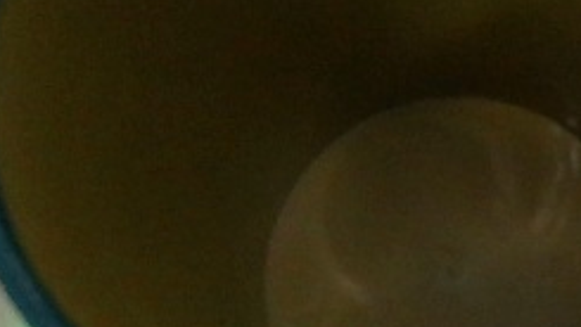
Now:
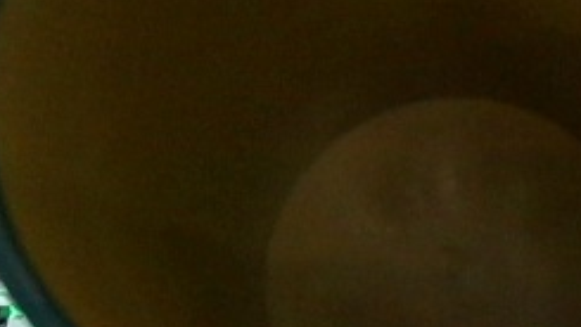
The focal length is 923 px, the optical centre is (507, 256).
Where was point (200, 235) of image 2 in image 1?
moved
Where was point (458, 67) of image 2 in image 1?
moved
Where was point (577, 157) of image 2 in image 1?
moved
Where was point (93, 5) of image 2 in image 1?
on the gripper
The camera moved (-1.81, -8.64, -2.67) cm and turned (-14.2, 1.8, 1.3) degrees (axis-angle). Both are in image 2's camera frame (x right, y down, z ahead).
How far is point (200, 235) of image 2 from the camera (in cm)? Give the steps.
In image 1: it moved, so can't triangulate
Depth ≈ 13.3 cm
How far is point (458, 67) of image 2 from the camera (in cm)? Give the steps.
In image 1: it moved, so can't triangulate
Depth ≈ 15.3 cm
